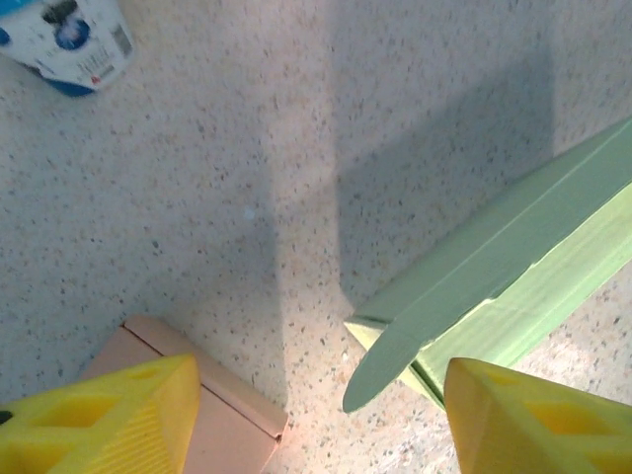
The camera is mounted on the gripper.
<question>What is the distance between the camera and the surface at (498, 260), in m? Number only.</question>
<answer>0.130</answer>
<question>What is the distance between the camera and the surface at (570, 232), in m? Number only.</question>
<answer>0.127</answer>
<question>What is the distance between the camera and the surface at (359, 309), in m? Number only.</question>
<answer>0.238</answer>
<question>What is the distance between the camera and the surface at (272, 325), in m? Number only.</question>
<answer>0.241</answer>
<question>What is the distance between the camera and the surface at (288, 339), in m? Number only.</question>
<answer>0.239</answer>
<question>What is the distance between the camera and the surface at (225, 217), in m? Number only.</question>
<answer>0.255</answer>
